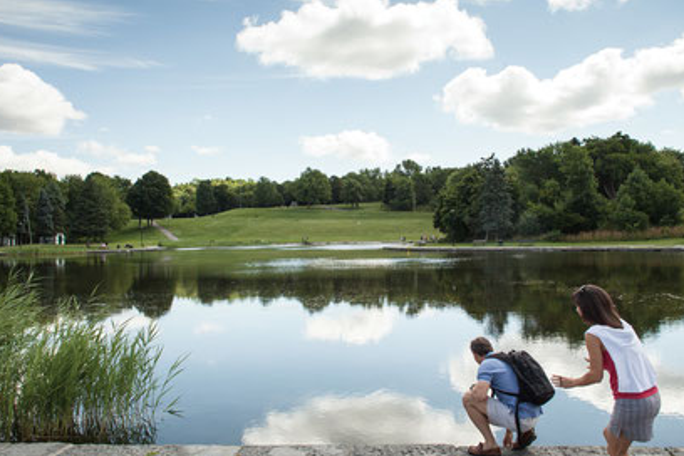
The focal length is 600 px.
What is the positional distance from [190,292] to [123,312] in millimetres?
5721

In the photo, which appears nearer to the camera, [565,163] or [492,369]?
[492,369]

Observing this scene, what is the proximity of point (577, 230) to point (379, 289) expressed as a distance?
44555mm

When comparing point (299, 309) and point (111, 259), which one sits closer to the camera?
point (299, 309)

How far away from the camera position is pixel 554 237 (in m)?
59.4

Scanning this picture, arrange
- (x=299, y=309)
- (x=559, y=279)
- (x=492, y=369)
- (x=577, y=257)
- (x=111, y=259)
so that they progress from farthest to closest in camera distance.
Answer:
(x=111, y=259)
(x=577, y=257)
(x=559, y=279)
(x=299, y=309)
(x=492, y=369)

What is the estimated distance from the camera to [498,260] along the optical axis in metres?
36.8

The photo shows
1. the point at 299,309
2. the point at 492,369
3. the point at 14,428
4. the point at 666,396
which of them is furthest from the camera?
the point at 299,309

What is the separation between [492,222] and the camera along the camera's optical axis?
6048 centimetres

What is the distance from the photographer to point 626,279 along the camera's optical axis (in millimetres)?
23395

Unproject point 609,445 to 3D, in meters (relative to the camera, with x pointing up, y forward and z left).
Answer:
(-1.52, 4.13, -1.87)

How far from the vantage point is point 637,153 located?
2780 inches

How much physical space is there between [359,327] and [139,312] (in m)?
6.69

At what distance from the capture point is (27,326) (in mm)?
8163

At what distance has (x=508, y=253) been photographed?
43.9 meters

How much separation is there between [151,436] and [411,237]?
232ft

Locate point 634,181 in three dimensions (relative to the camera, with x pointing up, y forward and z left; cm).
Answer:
(467, 5973, -2973)

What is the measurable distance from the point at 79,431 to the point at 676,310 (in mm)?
14432

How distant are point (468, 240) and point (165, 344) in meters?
55.4

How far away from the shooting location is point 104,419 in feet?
23.1

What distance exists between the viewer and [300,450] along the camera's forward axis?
207 inches

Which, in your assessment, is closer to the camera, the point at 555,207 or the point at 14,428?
the point at 14,428

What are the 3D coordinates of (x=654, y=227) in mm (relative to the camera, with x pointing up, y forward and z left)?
(75, 58541, -31187)
